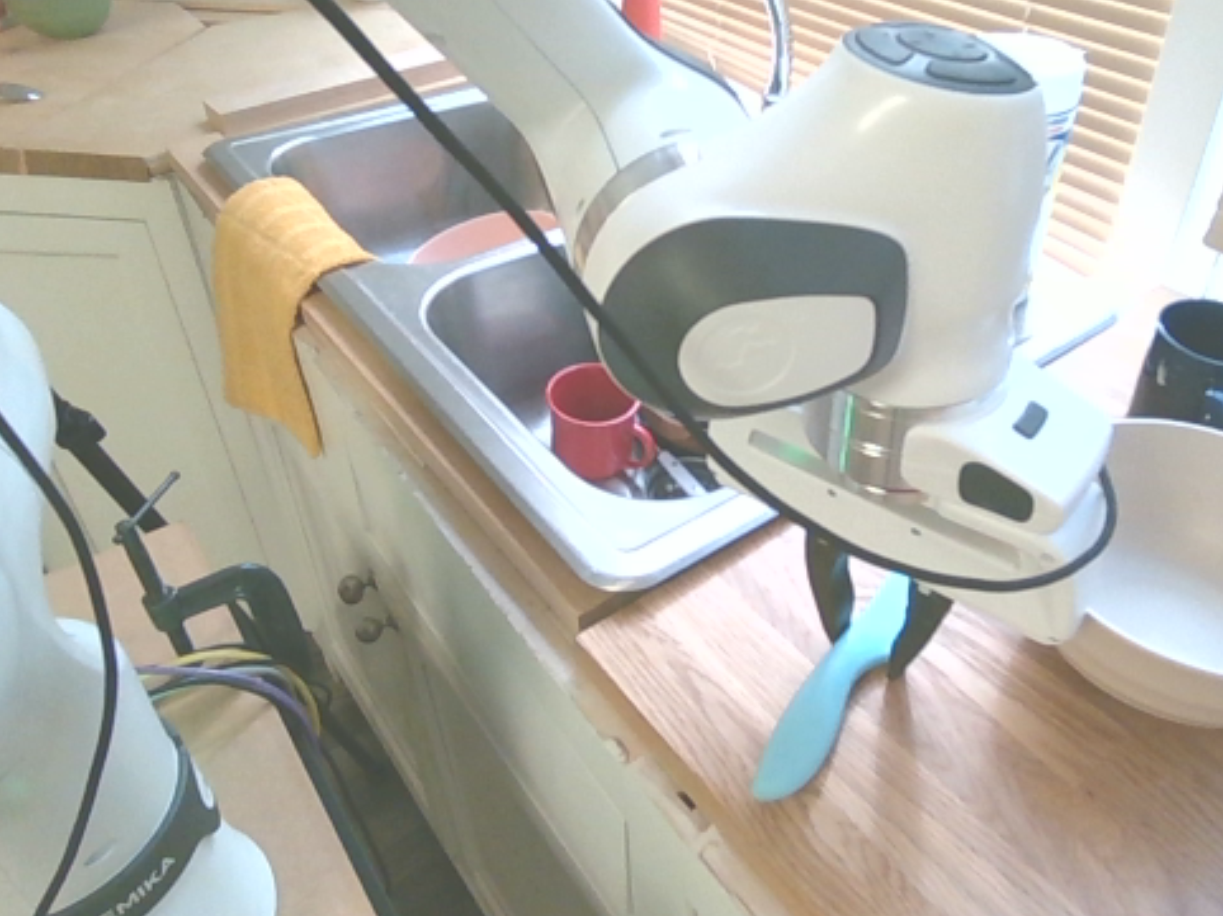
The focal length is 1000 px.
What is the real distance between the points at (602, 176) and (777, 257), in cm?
8.7
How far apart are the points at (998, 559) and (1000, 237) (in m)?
0.157
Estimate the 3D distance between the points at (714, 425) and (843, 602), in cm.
12.8
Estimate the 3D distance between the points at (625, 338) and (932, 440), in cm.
13.7
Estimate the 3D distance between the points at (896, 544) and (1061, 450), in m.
0.101
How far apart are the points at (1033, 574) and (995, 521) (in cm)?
3.6
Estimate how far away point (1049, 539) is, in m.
0.404
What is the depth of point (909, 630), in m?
0.514
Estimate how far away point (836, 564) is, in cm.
52.4
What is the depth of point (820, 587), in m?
0.543
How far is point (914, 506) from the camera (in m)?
0.458
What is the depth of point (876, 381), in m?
0.395
